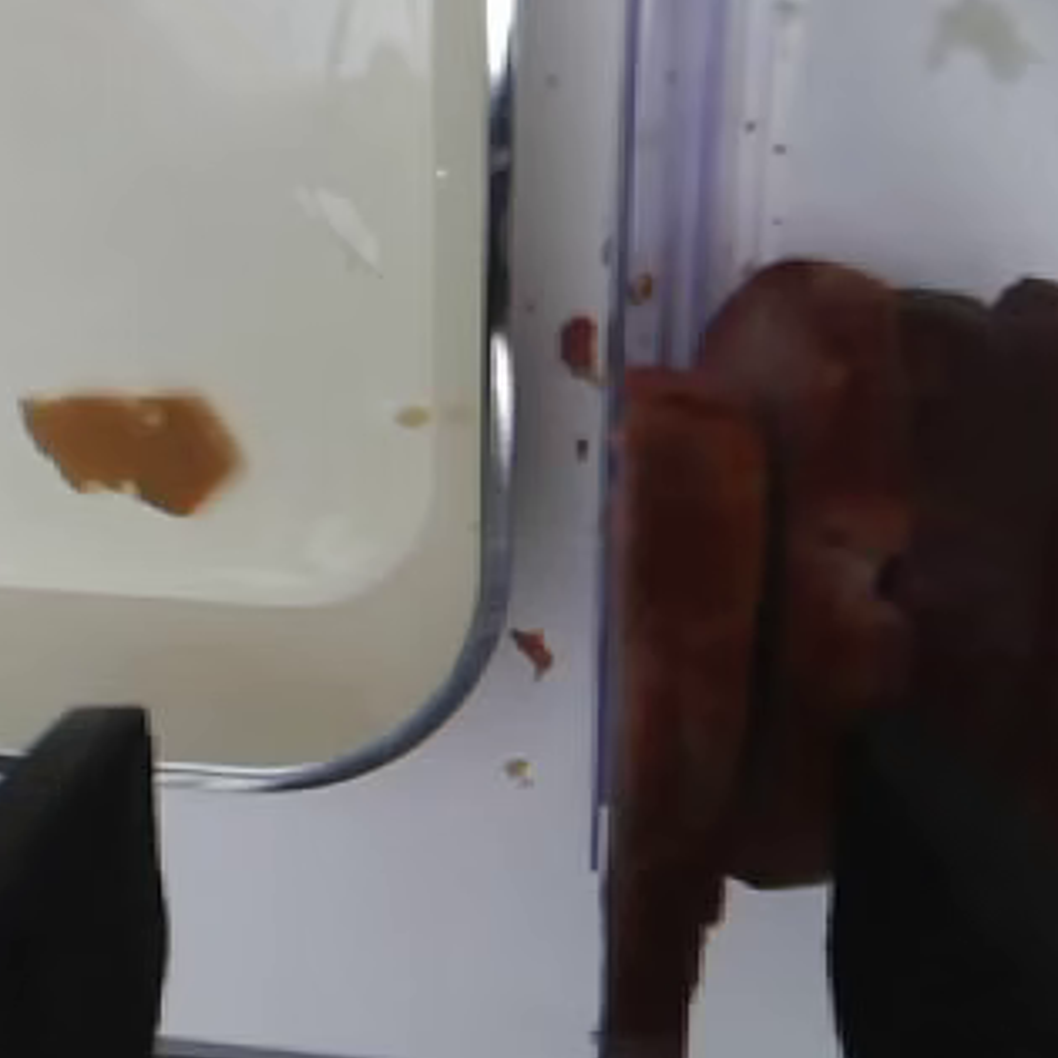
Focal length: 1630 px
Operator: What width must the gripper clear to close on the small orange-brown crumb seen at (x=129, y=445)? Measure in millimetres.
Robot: Close to 13 mm.
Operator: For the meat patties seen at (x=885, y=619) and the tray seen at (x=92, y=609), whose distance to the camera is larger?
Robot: The tray is more distant.
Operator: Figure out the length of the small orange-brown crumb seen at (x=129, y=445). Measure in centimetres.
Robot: Around 2.4 cm, longest side.
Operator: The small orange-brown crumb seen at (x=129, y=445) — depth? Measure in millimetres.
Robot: The camera is 198 mm from the small orange-brown crumb seen at (x=129, y=445).
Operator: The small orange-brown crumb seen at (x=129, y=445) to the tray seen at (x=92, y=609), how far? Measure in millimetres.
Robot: Roughly 23 mm in a straight line.
